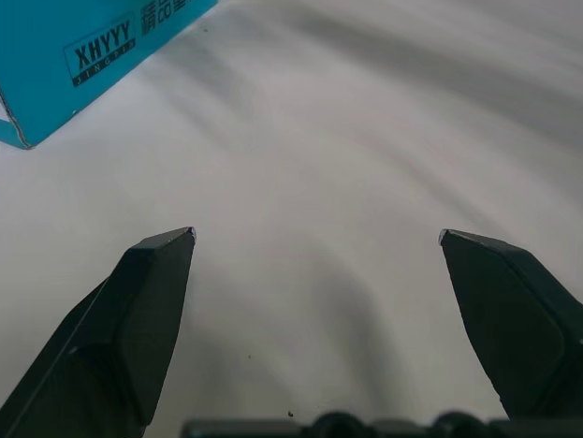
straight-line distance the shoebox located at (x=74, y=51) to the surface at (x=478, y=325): 20.1 cm
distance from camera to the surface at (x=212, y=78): 23.1 cm
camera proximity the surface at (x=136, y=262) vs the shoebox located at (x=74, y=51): The surface at (x=136, y=262)
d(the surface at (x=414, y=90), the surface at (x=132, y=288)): 25.1 cm
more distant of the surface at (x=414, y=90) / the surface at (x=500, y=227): The surface at (x=414, y=90)
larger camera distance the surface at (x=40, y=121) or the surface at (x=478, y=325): The surface at (x=40, y=121)
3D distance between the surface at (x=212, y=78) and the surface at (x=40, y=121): 10.1 cm
